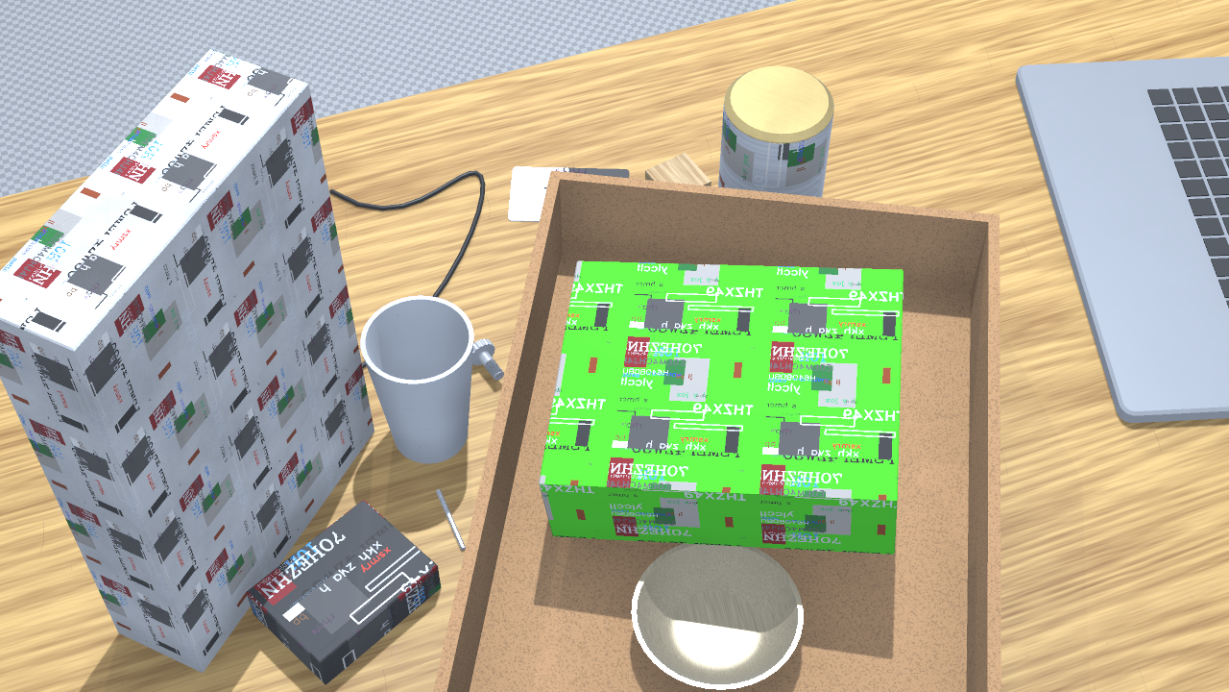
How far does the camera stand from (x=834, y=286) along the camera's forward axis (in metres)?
1.047

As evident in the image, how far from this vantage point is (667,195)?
3.743ft

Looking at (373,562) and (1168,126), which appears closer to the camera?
(373,562)

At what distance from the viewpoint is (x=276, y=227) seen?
2.917 ft

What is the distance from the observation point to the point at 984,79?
1.314 meters

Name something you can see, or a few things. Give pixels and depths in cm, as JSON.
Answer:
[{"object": "can", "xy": [776, 132], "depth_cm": 112.1}]

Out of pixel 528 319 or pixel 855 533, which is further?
pixel 528 319

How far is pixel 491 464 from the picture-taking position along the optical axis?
0.998 m

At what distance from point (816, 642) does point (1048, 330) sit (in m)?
0.298

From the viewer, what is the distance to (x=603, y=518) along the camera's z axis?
1.006 m

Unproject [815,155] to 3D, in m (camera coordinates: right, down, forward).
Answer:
(0.135, -0.128, 1.143)

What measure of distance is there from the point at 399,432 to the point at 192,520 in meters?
0.179

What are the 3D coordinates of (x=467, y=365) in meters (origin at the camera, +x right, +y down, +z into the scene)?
(-0.089, 0.012, 1.027)

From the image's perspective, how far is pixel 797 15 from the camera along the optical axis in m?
1.360

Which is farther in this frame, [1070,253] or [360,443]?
[1070,253]

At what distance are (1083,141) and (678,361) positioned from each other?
416mm

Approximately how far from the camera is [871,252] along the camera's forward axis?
3.795 feet

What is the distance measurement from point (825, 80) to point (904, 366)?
0.933 feet
